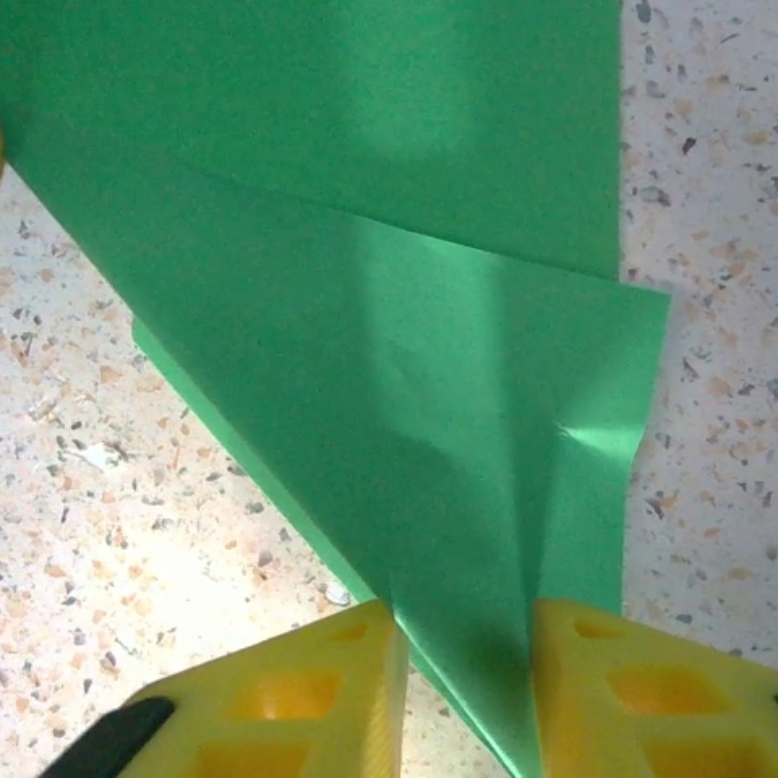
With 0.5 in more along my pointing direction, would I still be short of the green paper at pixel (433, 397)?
Yes.
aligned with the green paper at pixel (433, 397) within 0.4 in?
No.
